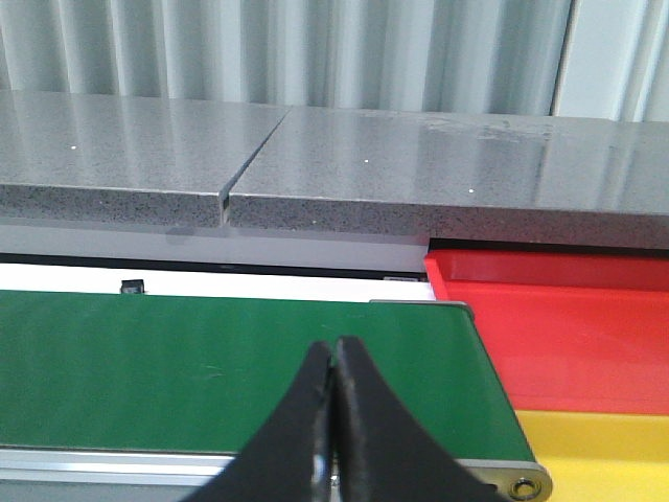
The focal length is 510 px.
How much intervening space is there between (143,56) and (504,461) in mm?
1023

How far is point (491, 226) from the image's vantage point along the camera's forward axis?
533mm

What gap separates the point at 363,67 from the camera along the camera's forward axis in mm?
1006

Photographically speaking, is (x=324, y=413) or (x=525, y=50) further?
(x=525, y=50)

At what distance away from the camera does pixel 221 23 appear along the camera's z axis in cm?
98.7

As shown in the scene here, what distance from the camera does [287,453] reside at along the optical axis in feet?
0.23

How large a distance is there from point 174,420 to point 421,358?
0.15 meters

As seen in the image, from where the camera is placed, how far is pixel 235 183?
58.1cm

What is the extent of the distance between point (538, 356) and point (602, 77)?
2.538 ft

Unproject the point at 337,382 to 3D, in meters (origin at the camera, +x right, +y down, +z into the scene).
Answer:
(0.001, 0.026, 0.092)

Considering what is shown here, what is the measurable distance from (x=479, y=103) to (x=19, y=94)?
2.947ft

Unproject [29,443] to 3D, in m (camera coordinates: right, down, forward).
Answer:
(-0.148, 0.100, 0.254)

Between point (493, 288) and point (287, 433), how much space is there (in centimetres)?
51.3

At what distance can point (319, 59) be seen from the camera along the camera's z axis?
102.7cm

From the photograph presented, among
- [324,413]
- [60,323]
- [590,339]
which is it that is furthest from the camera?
[590,339]

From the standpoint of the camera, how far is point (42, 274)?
21.68 inches

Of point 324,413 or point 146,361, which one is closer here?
point 324,413

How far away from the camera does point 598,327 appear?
1.617 ft

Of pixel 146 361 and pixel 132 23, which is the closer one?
pixel 146 361

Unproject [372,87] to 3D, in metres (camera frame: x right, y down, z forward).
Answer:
(0.082, -0.304, 1.034)

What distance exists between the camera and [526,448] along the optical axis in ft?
0.86

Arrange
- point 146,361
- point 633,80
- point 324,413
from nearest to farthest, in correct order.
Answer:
1. point 324,413
2. point 146,361
3. point 633,80

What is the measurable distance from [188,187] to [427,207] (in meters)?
0.25
